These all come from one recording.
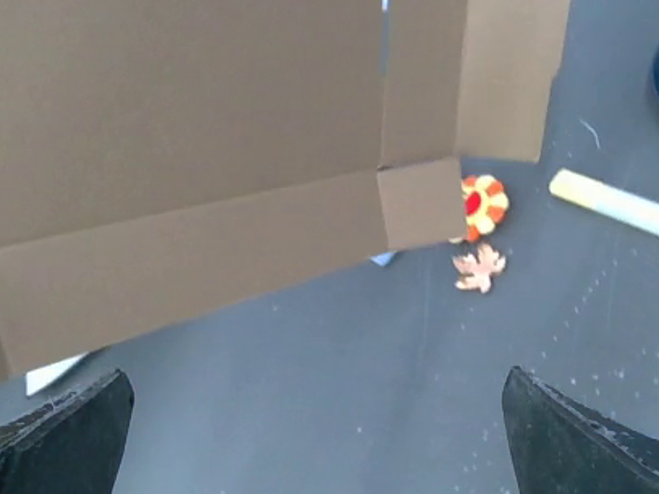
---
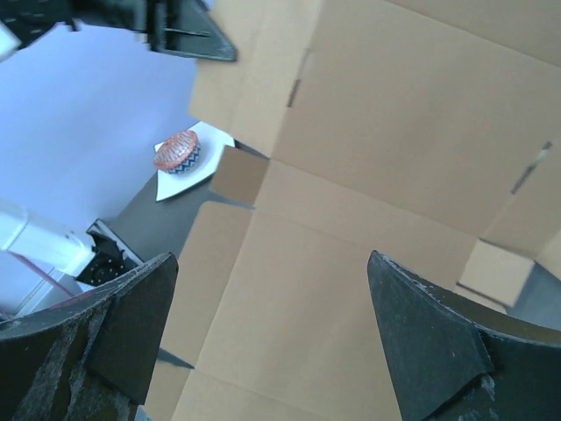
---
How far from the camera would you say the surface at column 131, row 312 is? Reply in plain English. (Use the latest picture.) Around 0.102 meters.
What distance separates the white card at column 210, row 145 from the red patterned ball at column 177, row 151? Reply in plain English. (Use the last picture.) 0.078 meters or so.
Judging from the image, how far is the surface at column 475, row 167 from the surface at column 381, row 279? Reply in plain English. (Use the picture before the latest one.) It comes to 0.141 meters.
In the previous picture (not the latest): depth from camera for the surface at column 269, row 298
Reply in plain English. That's 0.653 meters.
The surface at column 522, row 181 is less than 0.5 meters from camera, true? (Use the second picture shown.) Yes
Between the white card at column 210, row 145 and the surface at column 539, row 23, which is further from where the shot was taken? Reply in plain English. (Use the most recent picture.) Probably the white card at column 210, row 145.
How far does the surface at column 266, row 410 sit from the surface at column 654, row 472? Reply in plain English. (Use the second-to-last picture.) Best guess: 0.518 meters.
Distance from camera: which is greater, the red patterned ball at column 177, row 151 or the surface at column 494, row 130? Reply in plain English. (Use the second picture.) That would be the red patterned ball at column 177, row 151.
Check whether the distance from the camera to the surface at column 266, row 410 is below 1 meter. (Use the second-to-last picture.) Yes
